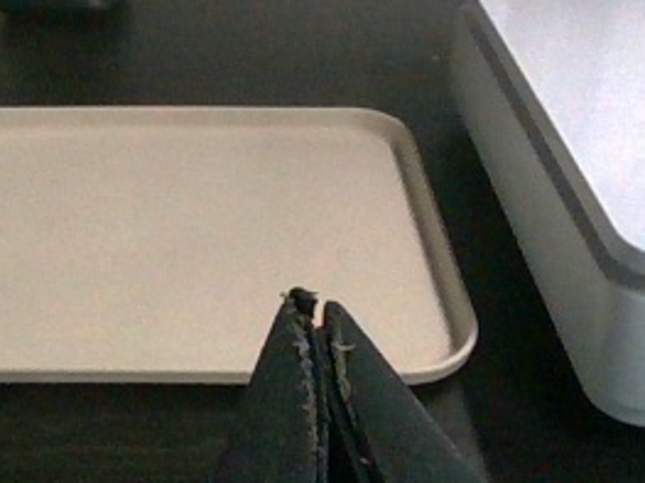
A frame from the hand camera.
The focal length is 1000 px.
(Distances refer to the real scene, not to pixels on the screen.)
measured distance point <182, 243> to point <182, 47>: 23.5 cm
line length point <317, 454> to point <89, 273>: 39.6 cm
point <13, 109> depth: 57.0 cm
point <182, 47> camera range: 67.5 cm
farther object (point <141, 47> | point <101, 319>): point <141, 47>
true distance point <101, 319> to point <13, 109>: 19.6 cm
